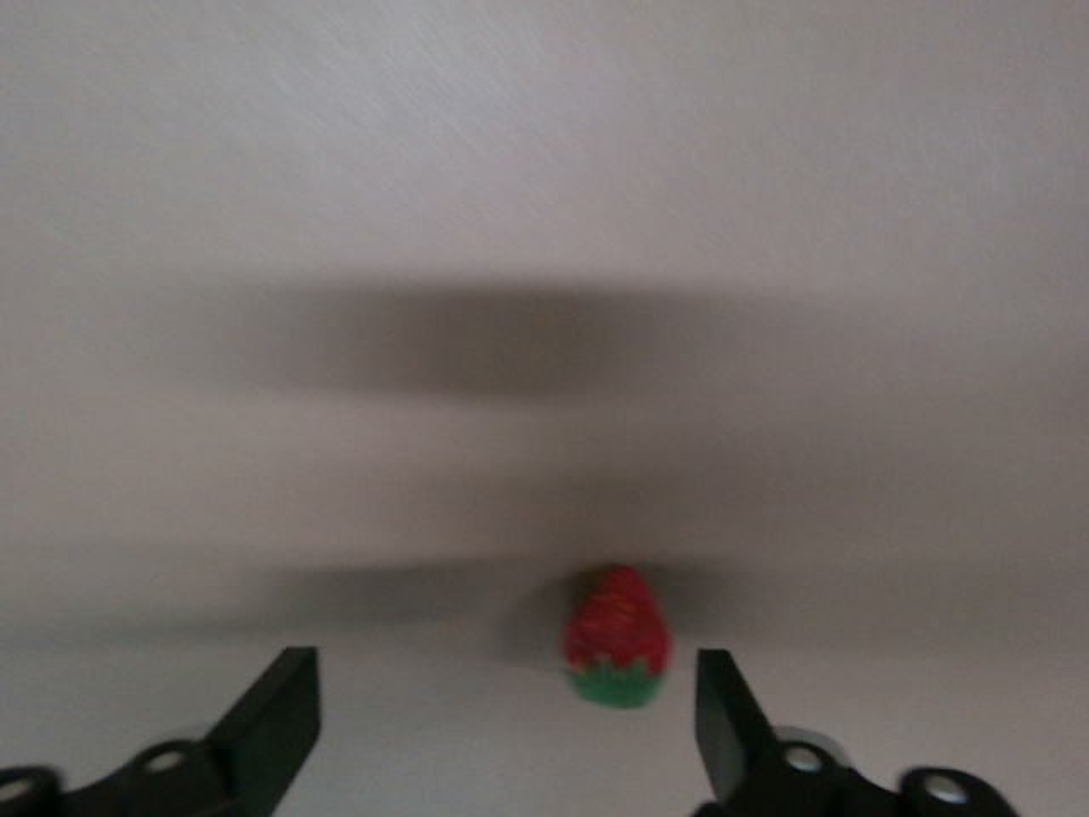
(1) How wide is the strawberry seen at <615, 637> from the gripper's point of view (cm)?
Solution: about 3.0 centimetres
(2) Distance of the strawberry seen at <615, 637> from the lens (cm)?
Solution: about 18.6 centimetres
